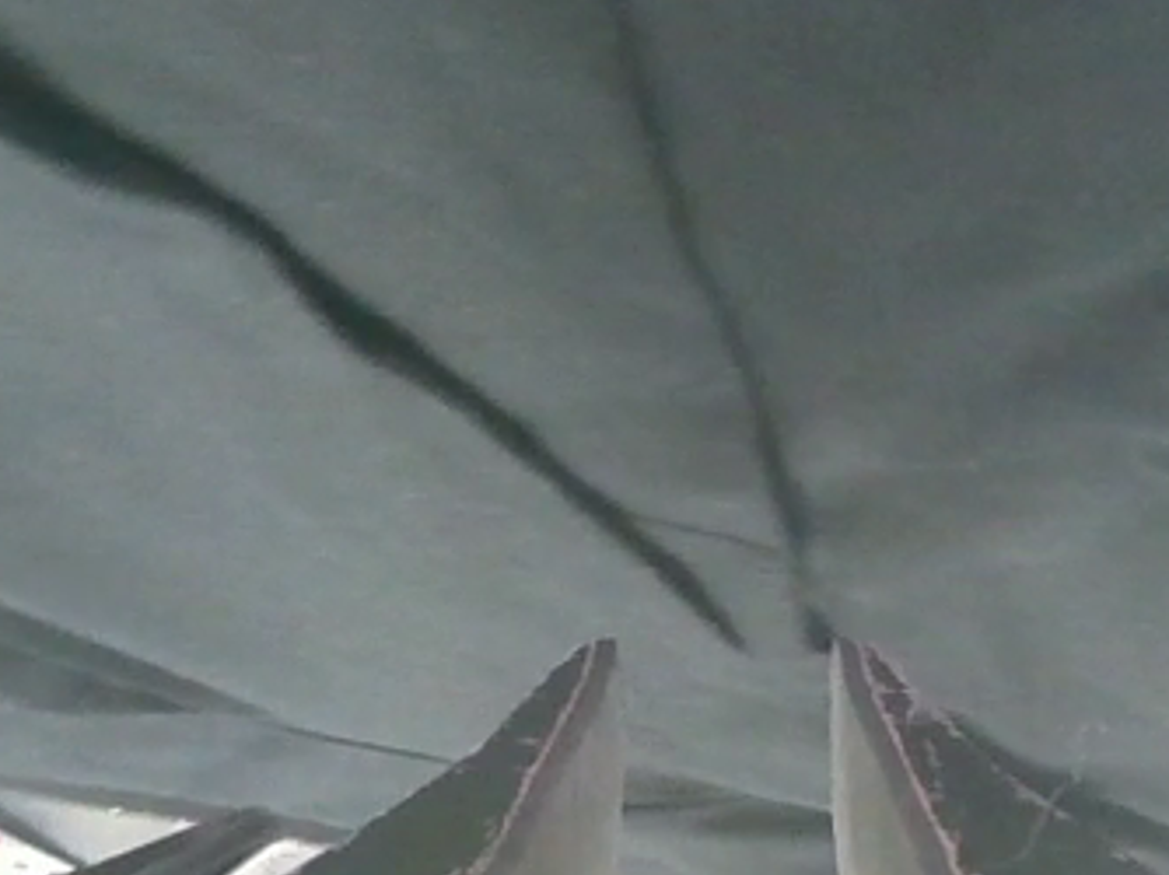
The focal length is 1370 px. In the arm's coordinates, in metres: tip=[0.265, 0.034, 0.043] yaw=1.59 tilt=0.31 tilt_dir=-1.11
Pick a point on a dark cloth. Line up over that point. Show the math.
Dark cloth: pixel (659, 106)
Where the gripper would land: (772, 523)
Gap right in the image: about -0.011 m
Gap up in the image: about 0.059 m
Image right, in the arm's axes = (cos(yaw), sin(yaw)) = (cos(1.59), sin(1.59)) = (-0.019, 1.000)
Image up, in the arm's axes = (-sin(yaw), cos(yaw)) = (-1.000, -0.019)
Move = gap right * image right + gap up * image up = -0.011 * (-0.019, 1.000) + 0.059 * (-1.000, -0.019) = (-0.059, -0.012) m
New position = tip + move = (0.265, 0.034) + (-0.059, -0.012) = (0.206, 0.022) m
Length of the move = sqrt((-0.059)^2 + (-0.012)^2) = 0.060 m
Already lined up (within 0.02 m)? 0.060 >= 0.02, so no
